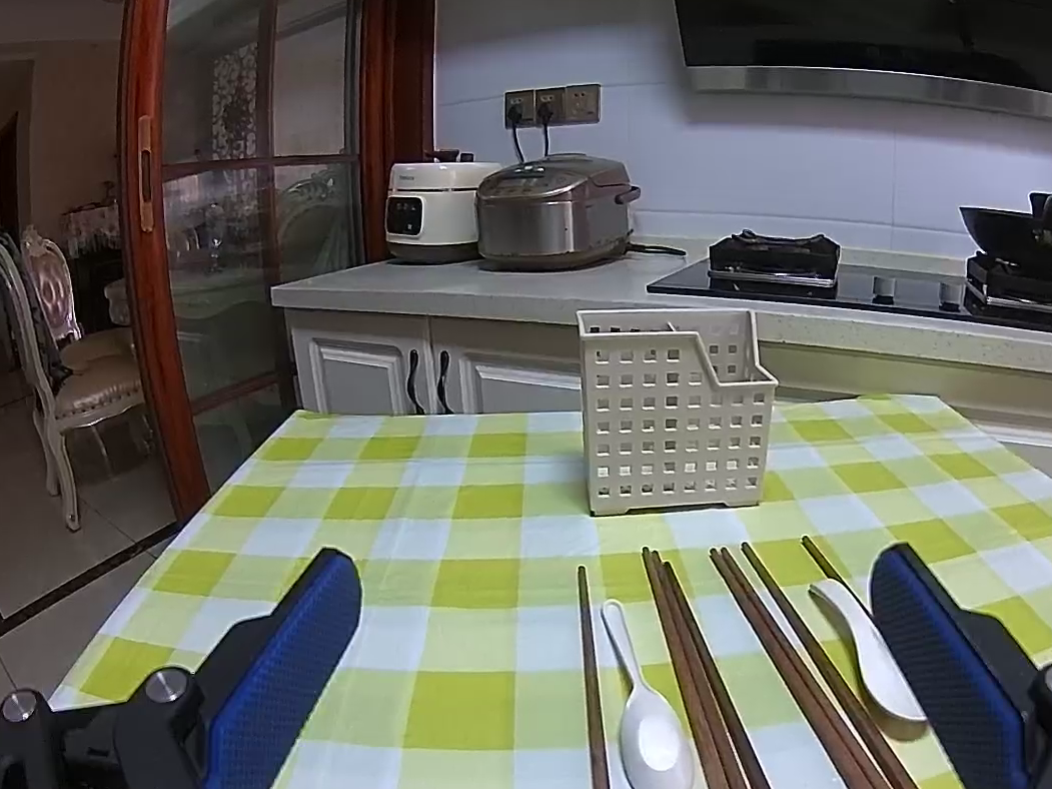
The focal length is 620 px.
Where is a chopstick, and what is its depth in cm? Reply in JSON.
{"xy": [849, 700], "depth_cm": 28.3}
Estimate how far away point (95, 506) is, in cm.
172.0
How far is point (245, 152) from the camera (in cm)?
113.7
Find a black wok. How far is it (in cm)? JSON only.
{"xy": [1044, 243], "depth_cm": 77.1}
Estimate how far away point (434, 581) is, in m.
0.40
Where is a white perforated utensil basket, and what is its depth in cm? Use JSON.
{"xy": [677, 392], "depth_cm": 45.4}
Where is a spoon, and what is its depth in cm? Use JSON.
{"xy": [655, 754], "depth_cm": 24.6}
